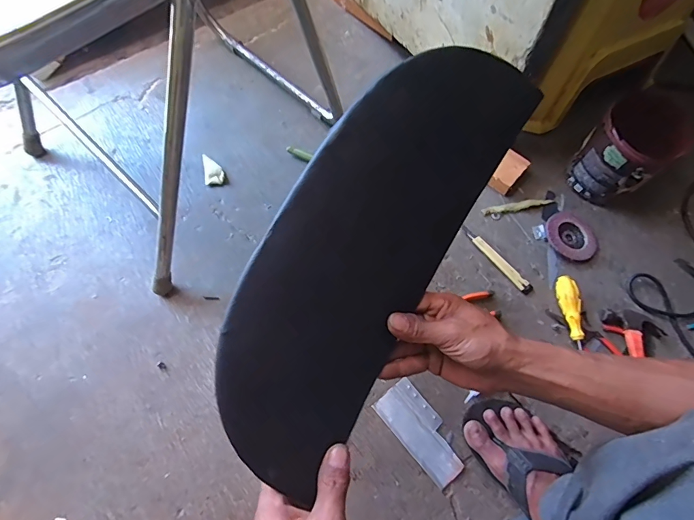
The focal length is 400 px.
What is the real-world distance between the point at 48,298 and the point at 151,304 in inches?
6.92

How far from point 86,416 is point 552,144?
0.963m

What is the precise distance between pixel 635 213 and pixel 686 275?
0.142 meters

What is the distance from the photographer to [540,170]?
2.573ft

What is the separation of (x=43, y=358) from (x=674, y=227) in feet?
3.714

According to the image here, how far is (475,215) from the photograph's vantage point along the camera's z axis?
736 mm

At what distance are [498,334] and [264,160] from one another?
1.906ft

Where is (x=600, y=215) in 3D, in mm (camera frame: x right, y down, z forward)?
(485, -85, 736)

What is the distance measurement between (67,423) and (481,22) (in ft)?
2.933

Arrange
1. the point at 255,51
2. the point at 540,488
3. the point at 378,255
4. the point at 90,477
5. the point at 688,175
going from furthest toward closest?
1. the point at 255,51
2. the point at 688,175
3. the point at 90,477
4. the point at 540,488
5. the point at 378,255

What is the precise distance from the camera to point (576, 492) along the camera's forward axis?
45.5 centimetres

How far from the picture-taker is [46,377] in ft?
2.078

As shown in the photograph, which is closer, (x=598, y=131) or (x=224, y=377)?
(x=224, y=377)

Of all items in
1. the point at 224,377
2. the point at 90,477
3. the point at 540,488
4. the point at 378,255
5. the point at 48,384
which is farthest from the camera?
the point at 48,384

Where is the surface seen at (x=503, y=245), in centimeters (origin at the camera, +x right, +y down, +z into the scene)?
(28.9, -2.6, 71.7)

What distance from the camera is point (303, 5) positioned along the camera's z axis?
486 millimetres

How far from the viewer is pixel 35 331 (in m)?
0.659

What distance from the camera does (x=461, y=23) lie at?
0.667 m

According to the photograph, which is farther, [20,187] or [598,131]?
[20,187]

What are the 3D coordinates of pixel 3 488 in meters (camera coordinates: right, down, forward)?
(-0.483, 0.323, 0.572)

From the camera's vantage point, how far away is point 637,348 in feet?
2.071

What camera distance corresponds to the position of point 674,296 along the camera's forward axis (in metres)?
0.676

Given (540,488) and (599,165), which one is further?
(599,165)
